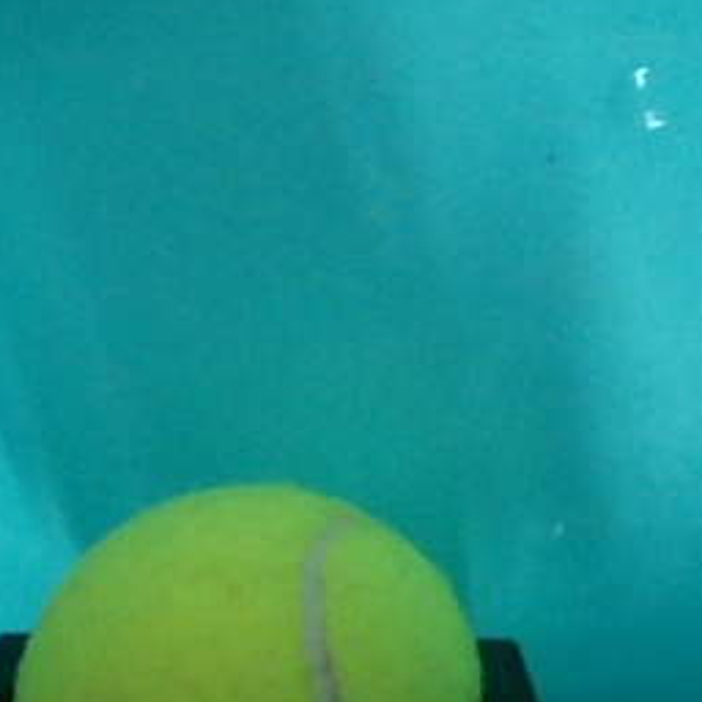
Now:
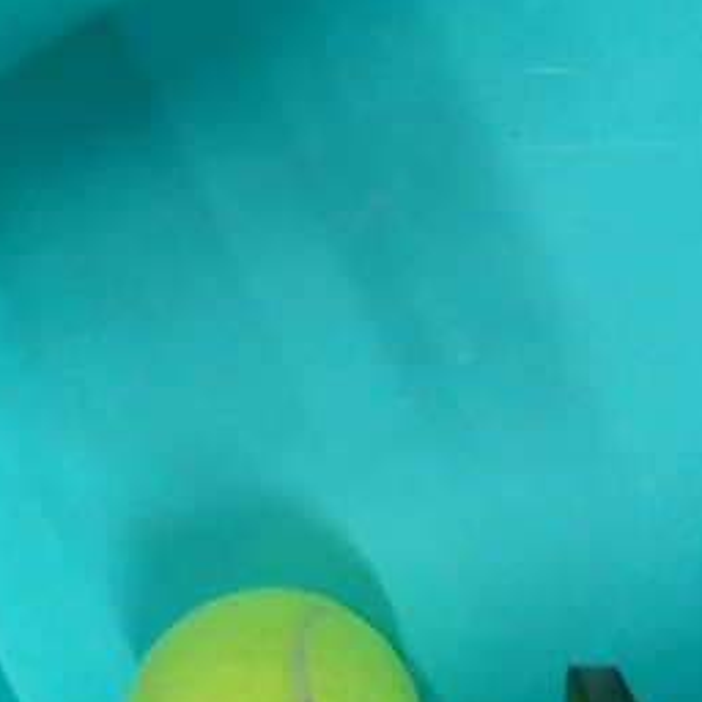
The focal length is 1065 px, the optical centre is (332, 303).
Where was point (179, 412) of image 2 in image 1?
[208, 162]
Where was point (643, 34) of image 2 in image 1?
out of view
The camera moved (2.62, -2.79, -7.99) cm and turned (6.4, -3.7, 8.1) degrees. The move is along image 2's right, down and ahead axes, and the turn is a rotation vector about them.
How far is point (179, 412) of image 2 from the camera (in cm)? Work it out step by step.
Same point in image 1: (208, 162)
Lens distortion: small
Corrected for the turn = (208, 162) rotated by (-6.4, 3.7, -8.1) degrees = (268, 296)
Parallax in y = 296 - 412 = -116 px
Pixels from centre = 296 - 303 = -7 px
Depth = (focal length * move down - pixels from centre * move ahead) / parallax = (1065 * (-2.79) - (-7) * (-7.99)) / (-116) = (-2971.35 - 55.93) / (-116) = -3027.28 / (-116) = 26.1 cm
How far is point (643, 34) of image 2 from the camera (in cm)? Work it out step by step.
Same point in image 1: out of view, so can't triangulate
Estimated depth ~ 21.7 cm
